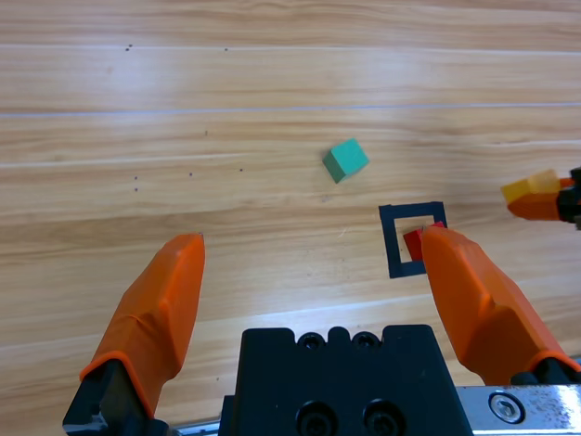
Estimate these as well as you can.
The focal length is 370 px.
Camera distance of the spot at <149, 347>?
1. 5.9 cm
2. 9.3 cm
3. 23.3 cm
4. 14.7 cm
2
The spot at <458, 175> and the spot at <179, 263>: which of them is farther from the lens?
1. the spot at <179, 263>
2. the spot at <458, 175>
2
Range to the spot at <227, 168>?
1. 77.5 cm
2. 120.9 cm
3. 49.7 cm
3
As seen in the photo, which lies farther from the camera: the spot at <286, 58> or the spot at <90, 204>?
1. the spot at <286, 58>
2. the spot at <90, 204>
1
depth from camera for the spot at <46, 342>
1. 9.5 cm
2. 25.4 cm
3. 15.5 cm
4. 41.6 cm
4
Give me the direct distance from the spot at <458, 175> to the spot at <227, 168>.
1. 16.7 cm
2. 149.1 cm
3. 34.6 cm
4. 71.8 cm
3
